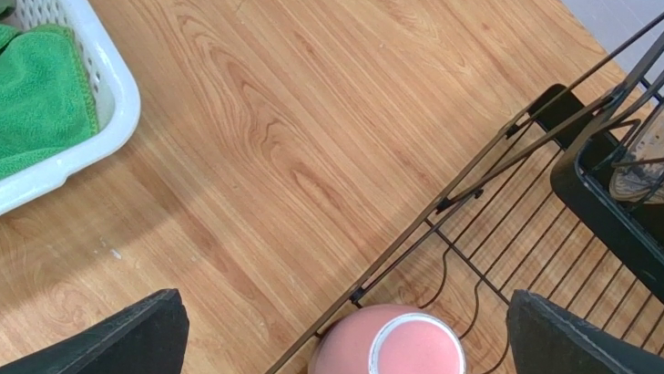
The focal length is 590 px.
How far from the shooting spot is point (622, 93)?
253mm

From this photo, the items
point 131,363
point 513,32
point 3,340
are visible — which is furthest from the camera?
point 513,32

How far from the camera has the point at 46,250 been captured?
410 mm

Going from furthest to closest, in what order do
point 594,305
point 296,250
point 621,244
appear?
point 594,305 > point 296,250 > point 621,244

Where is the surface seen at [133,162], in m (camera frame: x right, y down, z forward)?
(-0.148, -0.017, 0.446)

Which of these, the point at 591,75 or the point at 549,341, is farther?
the point at 591,75

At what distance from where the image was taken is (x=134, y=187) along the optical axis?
0.440 meters

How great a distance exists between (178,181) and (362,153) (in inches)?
5.90

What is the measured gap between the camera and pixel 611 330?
19.45 inches

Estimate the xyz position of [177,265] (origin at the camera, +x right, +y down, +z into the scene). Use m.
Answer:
(-0.112, 0.058, 0.428)

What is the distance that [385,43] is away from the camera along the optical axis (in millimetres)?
539

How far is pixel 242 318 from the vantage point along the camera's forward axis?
42.6 cm

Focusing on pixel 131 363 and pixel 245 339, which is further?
pixel 245 339

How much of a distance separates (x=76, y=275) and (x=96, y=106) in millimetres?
118

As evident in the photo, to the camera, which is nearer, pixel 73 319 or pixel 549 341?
pixel 549 341

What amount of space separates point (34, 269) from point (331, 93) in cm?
26.5

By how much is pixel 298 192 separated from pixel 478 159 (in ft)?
0.528

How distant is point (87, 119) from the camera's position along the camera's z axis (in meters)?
0.389

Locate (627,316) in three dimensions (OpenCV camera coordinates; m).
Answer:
(0.261, 0.115, 0.502)

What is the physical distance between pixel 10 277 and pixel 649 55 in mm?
407

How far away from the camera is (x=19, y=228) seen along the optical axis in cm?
41.1

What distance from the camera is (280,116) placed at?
489mm

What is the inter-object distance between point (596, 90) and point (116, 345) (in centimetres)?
57.9
